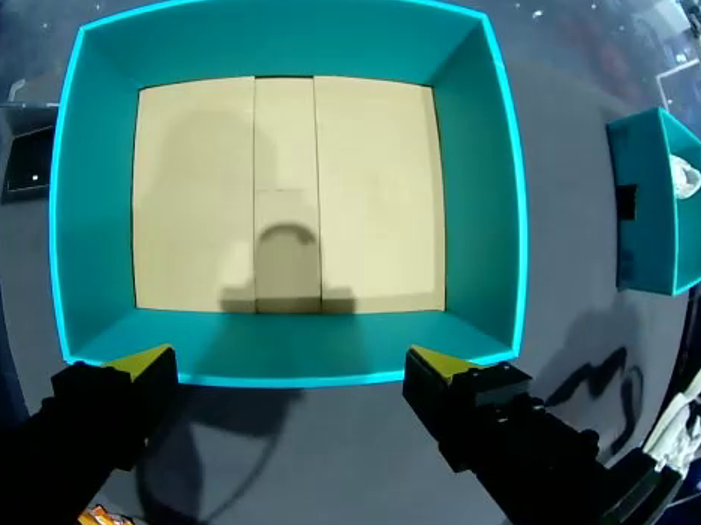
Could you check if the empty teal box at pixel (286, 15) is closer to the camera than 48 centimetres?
yes
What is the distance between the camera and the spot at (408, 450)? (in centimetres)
38.2 centimetres
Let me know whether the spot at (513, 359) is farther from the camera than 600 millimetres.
no
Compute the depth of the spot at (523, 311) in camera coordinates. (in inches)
9.1 inches
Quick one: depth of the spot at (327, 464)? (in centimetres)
36.3 centimetres
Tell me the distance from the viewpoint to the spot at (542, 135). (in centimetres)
37.7 centimetres
